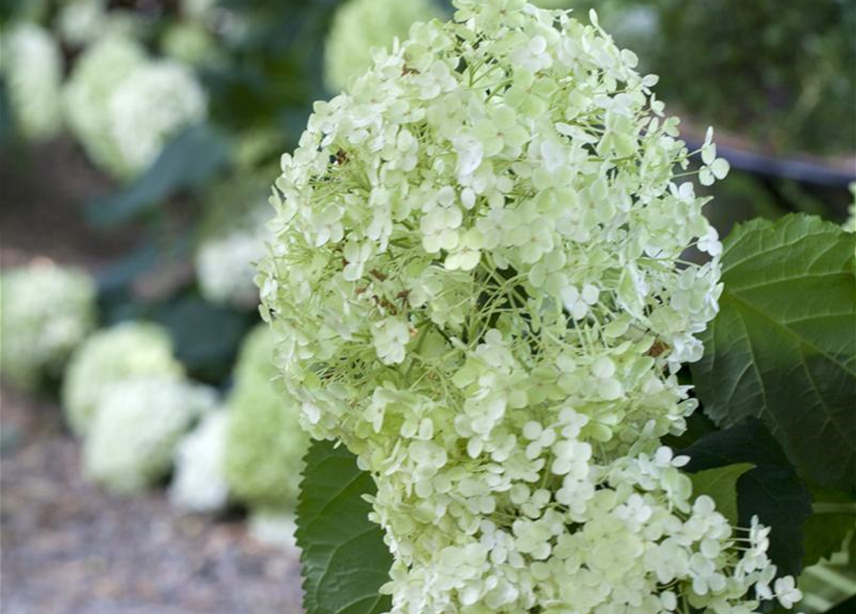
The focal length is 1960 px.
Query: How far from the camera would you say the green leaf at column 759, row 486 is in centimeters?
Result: The z-distance from the camera to the green leaf at column 759, row 486 is 77.3 cm.
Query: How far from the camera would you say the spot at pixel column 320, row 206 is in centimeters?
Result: The z-distance from the camera to the spot at pixel column 320, row 206 is 74.4 cm.
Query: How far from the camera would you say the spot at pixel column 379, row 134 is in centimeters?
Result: The z-distance from the camera to the spot at pixel column 379, row 134 is 72.7 cm.
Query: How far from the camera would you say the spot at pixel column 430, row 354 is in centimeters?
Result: The z-distance from the camera to the spot at pixel column 430, row 354 is 74.0 cm.
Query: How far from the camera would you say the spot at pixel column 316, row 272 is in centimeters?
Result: The z-distance from the camera to the spot at pixel column 316, row 272 is 74.3 cm.
